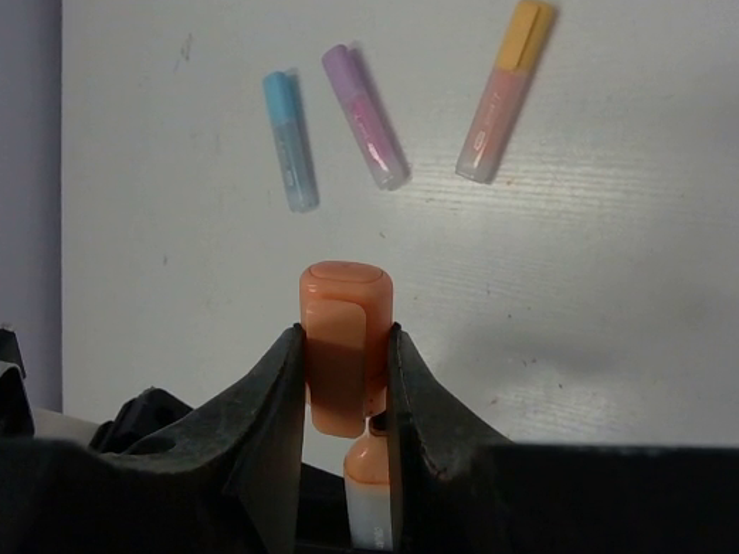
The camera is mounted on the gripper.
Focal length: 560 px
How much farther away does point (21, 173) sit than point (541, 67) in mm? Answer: 337 mm
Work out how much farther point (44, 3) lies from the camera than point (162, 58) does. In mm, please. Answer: 116 mm
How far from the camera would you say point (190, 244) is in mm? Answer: 566 mm
